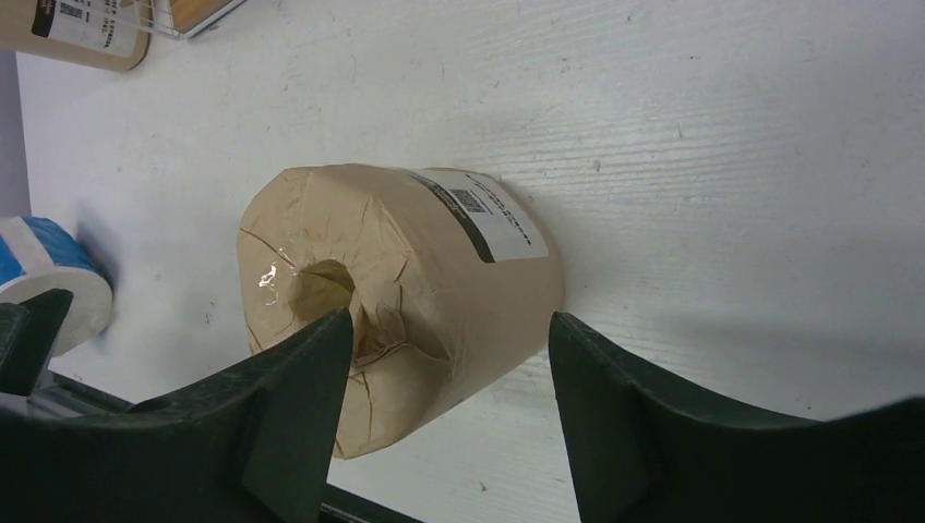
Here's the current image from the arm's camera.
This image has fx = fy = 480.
How far are the fingers' ends from the printed tan roll @ (416, 247)?
Answer: 2.5 centimeters
